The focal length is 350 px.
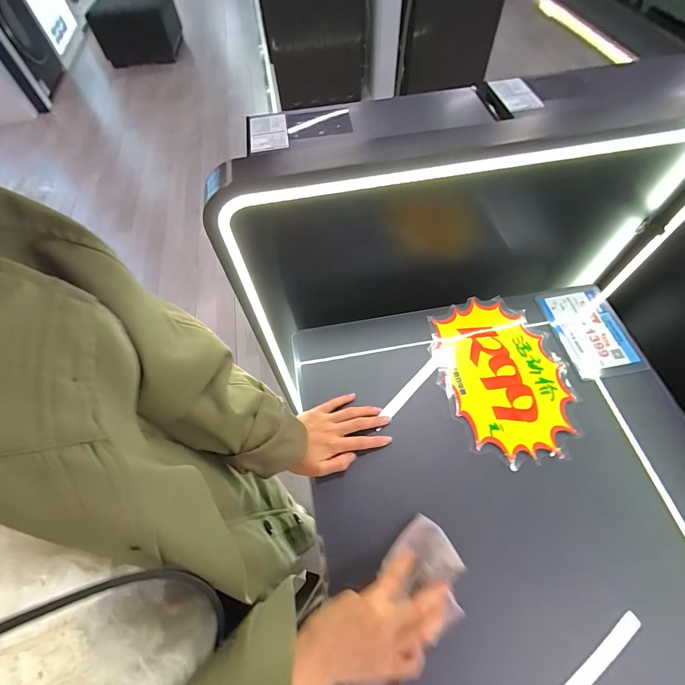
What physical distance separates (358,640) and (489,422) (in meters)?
0.303

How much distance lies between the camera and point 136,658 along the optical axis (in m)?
0.210

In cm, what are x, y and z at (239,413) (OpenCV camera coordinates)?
(-11.1, 7.6, 37.8)

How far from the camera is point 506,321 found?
22.93 inches

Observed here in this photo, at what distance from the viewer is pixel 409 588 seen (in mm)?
371

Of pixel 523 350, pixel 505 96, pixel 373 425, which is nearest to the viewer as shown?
pixel 373 425

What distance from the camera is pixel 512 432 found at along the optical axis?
48.7cm

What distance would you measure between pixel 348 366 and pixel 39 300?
0.678 metres

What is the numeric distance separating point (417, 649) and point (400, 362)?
57.0 cm

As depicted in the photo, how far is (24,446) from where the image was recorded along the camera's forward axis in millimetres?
162

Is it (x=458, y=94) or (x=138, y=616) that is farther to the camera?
(x=458, y=94)

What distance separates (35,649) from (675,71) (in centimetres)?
165.1

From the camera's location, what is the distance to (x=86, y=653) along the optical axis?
182 mm

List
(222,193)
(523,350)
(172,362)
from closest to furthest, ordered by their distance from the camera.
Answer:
(172,362), (222,193), (523,350)

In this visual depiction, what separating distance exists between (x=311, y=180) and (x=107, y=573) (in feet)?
1.268

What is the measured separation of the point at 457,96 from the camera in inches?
41.38

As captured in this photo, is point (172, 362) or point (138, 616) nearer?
point (138, 616)

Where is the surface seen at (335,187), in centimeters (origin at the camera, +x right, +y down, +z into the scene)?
(-0.8, -18.2, 41.5)

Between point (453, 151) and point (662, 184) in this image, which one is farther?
point (662, 184)

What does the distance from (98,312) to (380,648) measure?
1.244 ft

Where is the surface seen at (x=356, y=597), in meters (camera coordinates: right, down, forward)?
(0.015, 0.265, 0.365)

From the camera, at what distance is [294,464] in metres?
0.447

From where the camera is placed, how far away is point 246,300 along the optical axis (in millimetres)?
573
